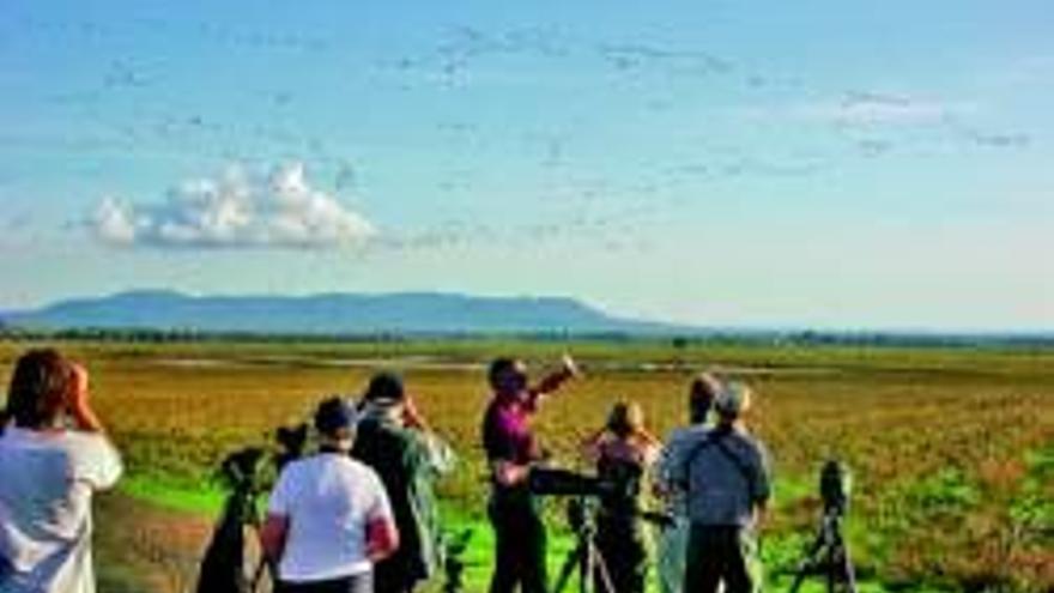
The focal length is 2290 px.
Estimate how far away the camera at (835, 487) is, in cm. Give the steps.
Opposite edges: (838, 459), (833, 513)
Physical span ≈ 31.8 cm
Span in the image = √((838 - 833)² + (513 - 459)²) = 54 px
Distance from the camera = focal length × physical span / span in the image = 2290 × 31.8 / 54 = 1348.6 cm
